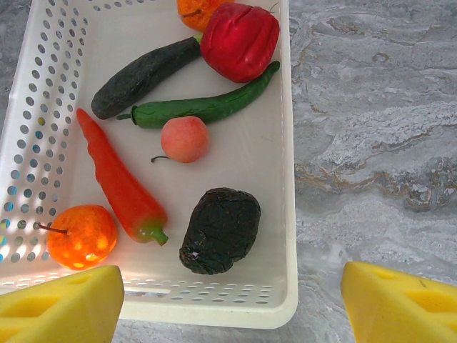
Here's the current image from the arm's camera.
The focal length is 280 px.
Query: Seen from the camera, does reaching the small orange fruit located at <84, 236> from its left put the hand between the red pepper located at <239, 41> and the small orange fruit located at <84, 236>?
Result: no
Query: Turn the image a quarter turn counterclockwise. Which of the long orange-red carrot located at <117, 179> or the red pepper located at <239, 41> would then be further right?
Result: the long orange-red carrot
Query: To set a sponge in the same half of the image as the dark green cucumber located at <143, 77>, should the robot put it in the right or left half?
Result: left
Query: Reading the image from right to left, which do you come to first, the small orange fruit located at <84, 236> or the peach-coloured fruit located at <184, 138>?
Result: the peach-coloured fruit
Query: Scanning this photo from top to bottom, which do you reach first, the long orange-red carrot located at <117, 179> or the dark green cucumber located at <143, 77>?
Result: the dark green cucumber
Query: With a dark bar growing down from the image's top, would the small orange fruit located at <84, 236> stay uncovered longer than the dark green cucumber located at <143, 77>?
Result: yes
